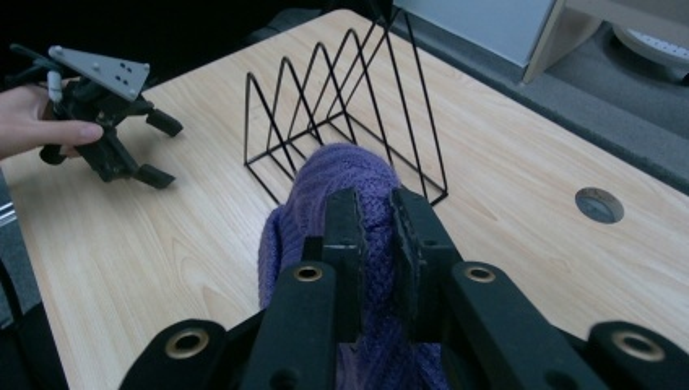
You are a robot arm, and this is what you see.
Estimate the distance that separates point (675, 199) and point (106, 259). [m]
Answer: 0.624 meters
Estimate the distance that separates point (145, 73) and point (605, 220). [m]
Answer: 0.514 meters
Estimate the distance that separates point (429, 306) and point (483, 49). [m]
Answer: 1.689 meters
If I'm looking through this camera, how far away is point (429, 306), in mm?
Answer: 78 millimeters
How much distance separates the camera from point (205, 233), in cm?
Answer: 38.5 centimeters
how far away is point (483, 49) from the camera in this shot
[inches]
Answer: 59.9 inches
